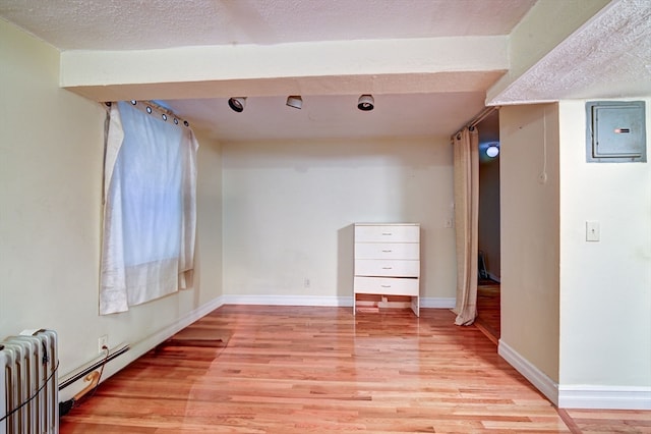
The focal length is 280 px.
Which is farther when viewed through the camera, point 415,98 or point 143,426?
point 415,98

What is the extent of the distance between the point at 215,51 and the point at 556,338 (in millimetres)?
2682

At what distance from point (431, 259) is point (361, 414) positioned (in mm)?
2395

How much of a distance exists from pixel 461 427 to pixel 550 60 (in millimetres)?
1924

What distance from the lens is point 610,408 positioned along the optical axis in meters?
1.70

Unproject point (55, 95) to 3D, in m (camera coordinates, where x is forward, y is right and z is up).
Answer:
(1.64, -1.59, 0.72)

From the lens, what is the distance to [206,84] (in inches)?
63.9

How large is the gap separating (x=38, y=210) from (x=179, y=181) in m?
1.25

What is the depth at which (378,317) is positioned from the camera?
3322 mm

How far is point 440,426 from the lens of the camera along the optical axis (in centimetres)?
157

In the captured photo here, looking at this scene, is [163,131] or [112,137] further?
[163,131]

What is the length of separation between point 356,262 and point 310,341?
1.10m

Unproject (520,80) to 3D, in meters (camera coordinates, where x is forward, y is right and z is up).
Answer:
(1.43, 1.00, 0.70)

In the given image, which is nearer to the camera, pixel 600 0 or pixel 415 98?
pixel 600 0

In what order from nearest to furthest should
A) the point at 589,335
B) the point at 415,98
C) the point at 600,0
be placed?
the point at 600,0, the point at 589,335, the point at 415,98

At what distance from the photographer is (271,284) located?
3816mm

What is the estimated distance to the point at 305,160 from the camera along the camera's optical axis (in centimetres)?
376

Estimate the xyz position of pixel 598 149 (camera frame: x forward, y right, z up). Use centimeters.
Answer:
(168, 165, 41)

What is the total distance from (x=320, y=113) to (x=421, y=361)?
238 centimetres

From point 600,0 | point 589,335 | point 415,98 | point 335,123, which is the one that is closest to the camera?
point 600,0

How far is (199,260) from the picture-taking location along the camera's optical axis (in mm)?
3264

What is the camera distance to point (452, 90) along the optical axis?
1.68 meters

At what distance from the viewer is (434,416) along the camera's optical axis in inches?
64.7
